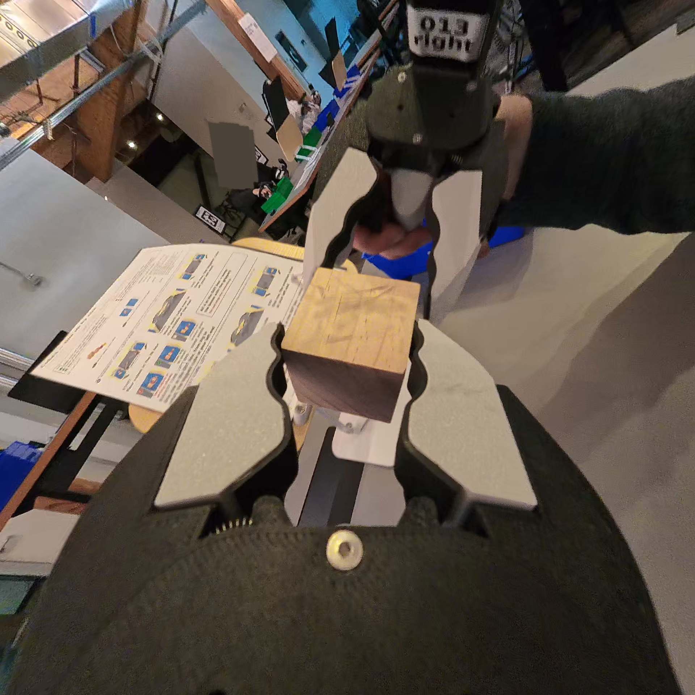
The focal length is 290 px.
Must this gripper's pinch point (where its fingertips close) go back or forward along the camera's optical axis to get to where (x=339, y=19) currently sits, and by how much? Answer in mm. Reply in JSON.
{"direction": "forward", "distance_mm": 4678}

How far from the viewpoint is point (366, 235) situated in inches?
8.41

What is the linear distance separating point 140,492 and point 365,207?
0.573 ft

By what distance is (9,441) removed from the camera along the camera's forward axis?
2.582 metres

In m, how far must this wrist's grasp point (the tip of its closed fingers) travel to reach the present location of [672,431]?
0.315

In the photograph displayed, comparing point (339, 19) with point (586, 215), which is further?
point (339, 19)

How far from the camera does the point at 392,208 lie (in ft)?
0.681

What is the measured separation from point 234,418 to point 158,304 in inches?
18.52

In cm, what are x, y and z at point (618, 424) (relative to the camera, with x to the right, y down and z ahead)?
(26.1, 7.4, 28.1)

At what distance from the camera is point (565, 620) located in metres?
0.042

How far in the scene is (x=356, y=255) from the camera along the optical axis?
275.5 centimetres

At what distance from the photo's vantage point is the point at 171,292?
46.4cm

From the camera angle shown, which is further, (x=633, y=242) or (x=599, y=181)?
(x=633, y=242)

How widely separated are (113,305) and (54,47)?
144.65 inches

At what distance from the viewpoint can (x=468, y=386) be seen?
89 mm

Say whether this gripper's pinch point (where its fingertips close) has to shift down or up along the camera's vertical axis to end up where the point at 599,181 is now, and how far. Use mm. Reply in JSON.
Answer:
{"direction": "up", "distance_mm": 119}

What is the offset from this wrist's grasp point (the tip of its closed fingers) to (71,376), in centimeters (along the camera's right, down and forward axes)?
(-39.9, 5.2, 27.9)

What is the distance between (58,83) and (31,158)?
1.185m

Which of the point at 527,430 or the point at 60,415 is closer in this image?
the point at 527,430

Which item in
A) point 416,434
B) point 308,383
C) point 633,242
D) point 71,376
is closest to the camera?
point 416,434

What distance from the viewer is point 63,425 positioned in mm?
1113

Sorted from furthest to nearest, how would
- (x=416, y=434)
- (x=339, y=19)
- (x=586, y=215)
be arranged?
(x=339, y=19) → (x=586, y=215) → (x=416, y=434)

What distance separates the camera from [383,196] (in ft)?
0.665

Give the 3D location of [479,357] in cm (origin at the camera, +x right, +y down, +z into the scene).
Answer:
(19.0, 1.5, 42.1)

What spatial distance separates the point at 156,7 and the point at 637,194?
7802 millimetres

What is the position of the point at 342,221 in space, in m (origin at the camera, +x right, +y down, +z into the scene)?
(-0.003, -0.073, 0.170)

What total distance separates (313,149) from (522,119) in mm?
2868
